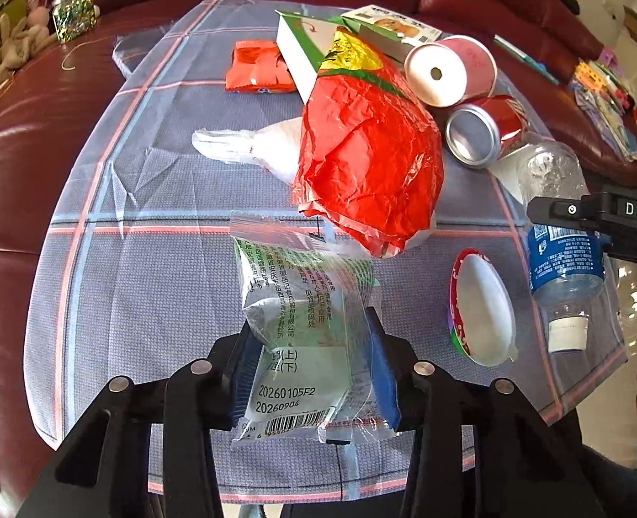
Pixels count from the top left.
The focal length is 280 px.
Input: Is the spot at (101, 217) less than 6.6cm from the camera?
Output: Nope.
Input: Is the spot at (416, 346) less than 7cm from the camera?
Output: Nope.
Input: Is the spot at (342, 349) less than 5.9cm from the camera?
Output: Nope.
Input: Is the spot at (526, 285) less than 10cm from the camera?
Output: Nope.
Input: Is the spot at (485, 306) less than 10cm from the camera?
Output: Nope.
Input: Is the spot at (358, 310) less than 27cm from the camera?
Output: Yep.
